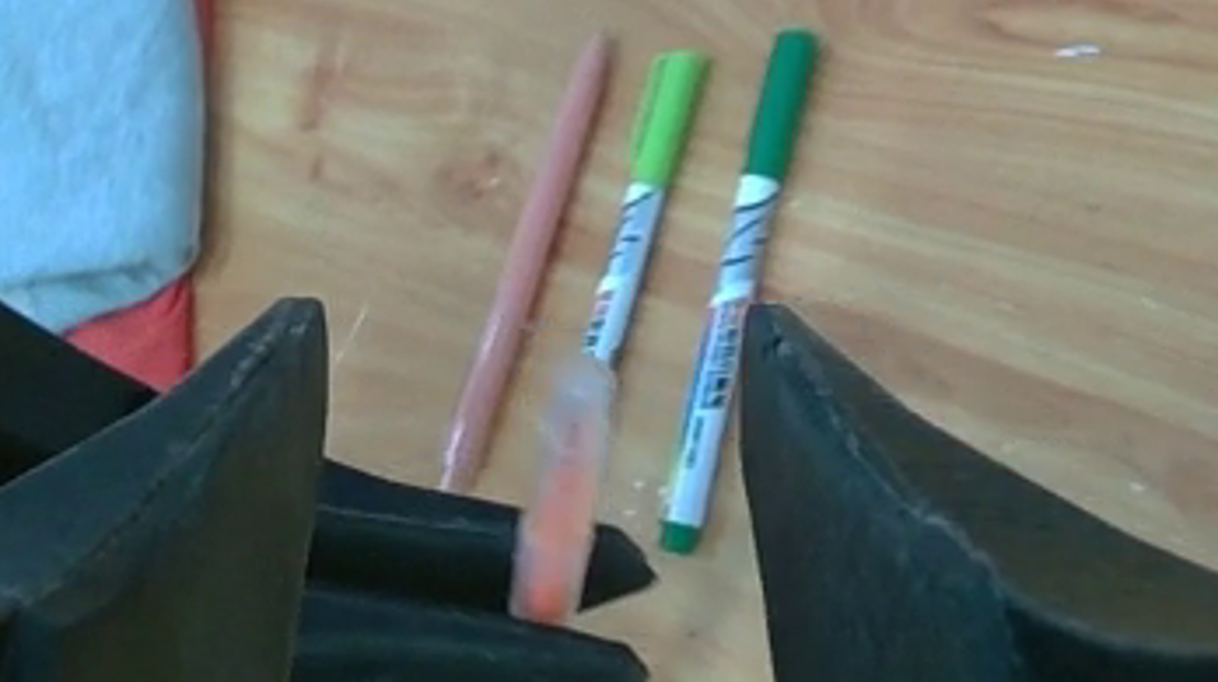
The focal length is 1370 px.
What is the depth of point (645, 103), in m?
0.392
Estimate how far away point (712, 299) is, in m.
0.360
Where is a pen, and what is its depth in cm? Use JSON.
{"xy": [789, 64], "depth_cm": 36.8}
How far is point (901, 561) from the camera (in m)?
0.083
